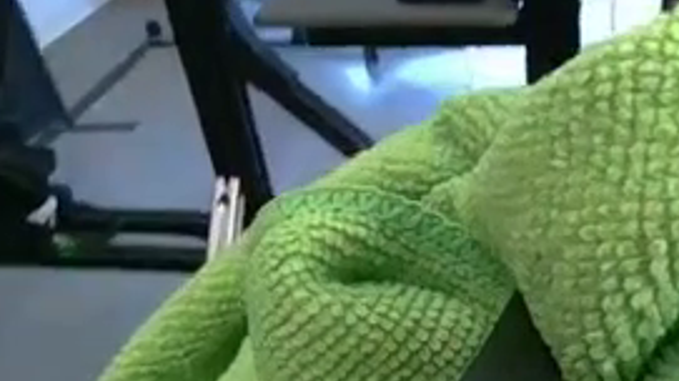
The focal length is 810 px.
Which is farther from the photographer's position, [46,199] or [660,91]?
[46,199]

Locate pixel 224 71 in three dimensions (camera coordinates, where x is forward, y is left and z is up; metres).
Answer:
(0.667, 0.084, 0.092)

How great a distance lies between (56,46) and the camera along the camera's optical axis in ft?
12.291

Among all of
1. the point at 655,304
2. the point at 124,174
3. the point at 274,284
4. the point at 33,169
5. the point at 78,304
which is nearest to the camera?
the point at 655,304

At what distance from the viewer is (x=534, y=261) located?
0.274 feet

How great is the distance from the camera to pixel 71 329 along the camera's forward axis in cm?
218.5

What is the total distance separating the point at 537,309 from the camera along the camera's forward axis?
0.082 metres

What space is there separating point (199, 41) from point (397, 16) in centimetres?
49.5

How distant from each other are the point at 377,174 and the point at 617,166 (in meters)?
0.042

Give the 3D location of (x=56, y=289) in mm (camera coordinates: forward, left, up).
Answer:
(2338, 709, -257)

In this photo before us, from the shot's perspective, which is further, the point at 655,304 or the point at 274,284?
the point at 274,284

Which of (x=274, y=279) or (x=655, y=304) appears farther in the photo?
(x=274, y=279)

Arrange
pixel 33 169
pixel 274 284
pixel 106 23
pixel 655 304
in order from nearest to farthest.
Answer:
pixel 655 304
pixel 274 284
pixel 33 169
pixel 106 23

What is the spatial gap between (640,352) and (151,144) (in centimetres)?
293.8

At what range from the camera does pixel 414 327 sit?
9.5cm

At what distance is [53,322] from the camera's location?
2.226 meters

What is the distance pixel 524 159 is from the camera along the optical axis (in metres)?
0.087

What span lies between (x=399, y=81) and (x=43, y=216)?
2.240 metres

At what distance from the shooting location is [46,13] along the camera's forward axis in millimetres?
3575

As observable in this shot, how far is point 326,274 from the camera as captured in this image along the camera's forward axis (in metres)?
0.104

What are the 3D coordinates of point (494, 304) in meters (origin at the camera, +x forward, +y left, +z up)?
(0.095, -0.018, -0.014)

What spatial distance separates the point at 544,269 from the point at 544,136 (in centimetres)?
1.4
